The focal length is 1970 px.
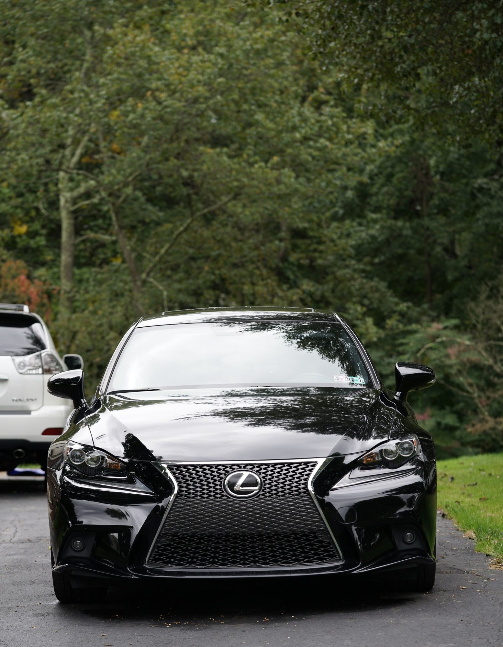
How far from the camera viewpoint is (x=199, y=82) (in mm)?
42469

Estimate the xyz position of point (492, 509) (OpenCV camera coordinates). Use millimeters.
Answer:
(1938, 1496, 15828)

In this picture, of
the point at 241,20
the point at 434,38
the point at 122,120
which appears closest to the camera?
the point at 434,38

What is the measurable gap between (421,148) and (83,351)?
17.9 meters

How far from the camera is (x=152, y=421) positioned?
9.73m

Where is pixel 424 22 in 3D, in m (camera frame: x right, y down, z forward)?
(1.74, -3.02, 19.73)

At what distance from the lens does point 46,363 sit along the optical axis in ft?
65.8

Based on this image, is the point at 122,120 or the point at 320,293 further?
the point at 320,293

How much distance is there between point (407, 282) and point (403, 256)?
2.31 meters

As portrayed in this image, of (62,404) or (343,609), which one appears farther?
(62,404)

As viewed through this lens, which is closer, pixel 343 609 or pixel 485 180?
pixel 343 609

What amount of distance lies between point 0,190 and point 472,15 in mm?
38495

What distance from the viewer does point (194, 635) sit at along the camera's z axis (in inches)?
339

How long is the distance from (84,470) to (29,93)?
48.3m

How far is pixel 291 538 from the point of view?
8906 mm

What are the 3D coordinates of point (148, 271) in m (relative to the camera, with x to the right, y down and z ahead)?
(-2.57, -1.30, 49.06)

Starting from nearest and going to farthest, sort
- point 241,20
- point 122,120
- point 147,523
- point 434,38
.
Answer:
point 147,523 < point 434,38 < point 122,120 < point 241,20

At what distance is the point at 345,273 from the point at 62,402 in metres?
35.1

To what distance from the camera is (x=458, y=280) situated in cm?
6706

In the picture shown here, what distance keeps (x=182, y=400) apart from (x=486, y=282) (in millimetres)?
50905

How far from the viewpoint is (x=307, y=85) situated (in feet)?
188

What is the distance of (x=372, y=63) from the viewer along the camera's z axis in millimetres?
21266

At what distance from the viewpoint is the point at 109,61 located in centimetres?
4400
